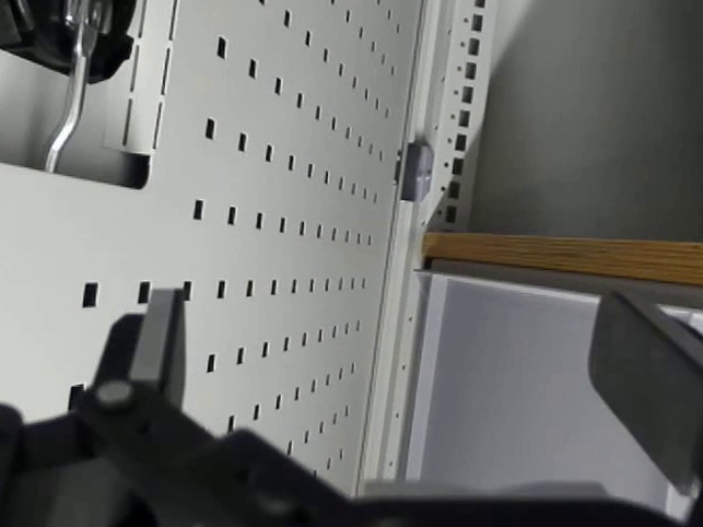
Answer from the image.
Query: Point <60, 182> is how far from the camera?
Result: about 247 mm
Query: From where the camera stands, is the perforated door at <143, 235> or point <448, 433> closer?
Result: the perforated door at <143, 235>
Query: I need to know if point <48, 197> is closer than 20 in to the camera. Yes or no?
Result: yes
